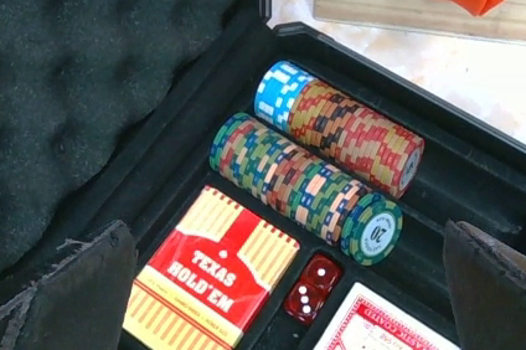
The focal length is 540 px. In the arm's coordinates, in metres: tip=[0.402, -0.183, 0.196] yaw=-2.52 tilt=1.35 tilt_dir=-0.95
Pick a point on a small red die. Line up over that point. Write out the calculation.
Small red die: at (303, 303)
Spot straight below the gripper: (291, 340)
Error right in the picture ≈ 0.007 m
Error up in the picture ≈ 0.016 m
Picture right, in the arm's axes = (cos(yaw), sin(yaw)) = (cos(-2.52), sin(-2.52)) = (-0.813, -0.582)
Picture up, in the arm's axes = (-sin(yaw), cos(yaw)) = (0.582, -0.813)
Move = error right * picture right + error up * picture up = 0.007 * (-0.813, -0.582) + 0.016 * (0.582, -0.813) = (0.004, -0.017) m
Target = tip + move = (0.402, -0.183) + (0.004, -0.017) = (0.406, -0.200) m
Length of the move = sqrt(0.004^2 + (-0.017)^2) = 0.017 m
Already lined up (within 0.02 m)? 0.017 < 0.02, so yes
